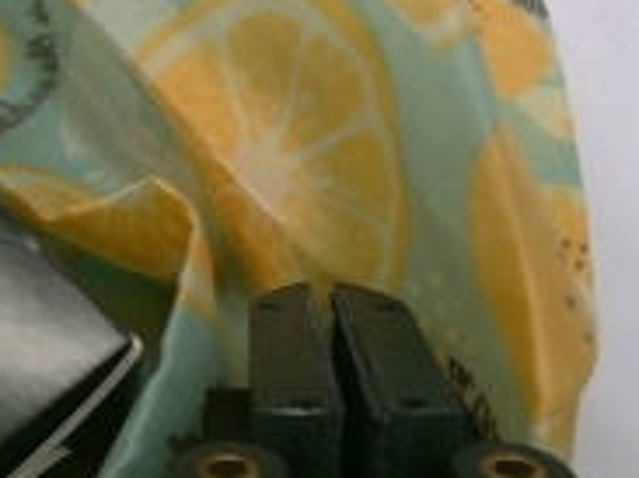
When you look at this photo, can you tell me which of the two, point (354, 451) or point (19, 144), is positioned farther away from the camera that took it?
A. point (354, 451) B. point (19, 144)
Answer: B. point (19, 144)
Identify the one closer to the camera: point (385, 406) or point (116, 92).
A. point (116, 92) B. point (385, 406)
Answer: B. point (385, 406)
I need the actual distance from point (19, 144) to point (413, 326), not the on-screen one.
A. 2.6 in B. 1.2 in C. 1.8 in D. 0.8 in
Answer: A. 2.6 in
How far off is point (413, 326) from whoever took this picture?
A. 2.3 in B. 5.6 in C. 3.6 in D. 8.6 in
Answer: C. 3.6 in
what is distance between point (354, 451) and point (385, 406)
In inches, please.
Answer: 0.4 in
Need depth of point (172, 141) from the camera.
A. 1.9 in B. 2.9 in C. 4.3 in D. 6.4 in
Answer: C. 4.3 in
Determine whether point (616, 190) is located at a distance greater than 3.9 in from the camera.
A. Yes B. No
Answer: A. Yes
Estimate, in the real 3D scene, the distance from point (116, 92) to point (172, 141). In inches, please.
Answer: 0.5 in
